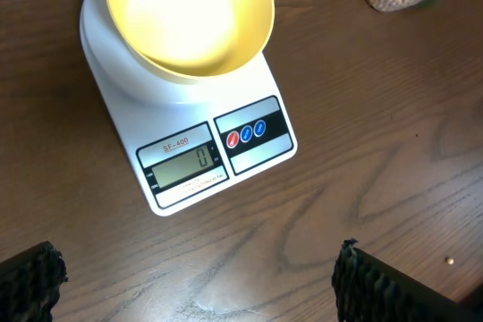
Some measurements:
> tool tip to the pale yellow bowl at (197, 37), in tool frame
left by 0.3 centimeters, up by 5.9 centimeters, forward by 18.6 centimeters
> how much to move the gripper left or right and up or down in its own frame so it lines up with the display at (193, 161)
left by 0.6 centimeters, down by 3.9 centimeters
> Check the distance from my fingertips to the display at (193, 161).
approx. 16.0 centimeters
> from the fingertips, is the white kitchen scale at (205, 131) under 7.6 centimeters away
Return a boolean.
false
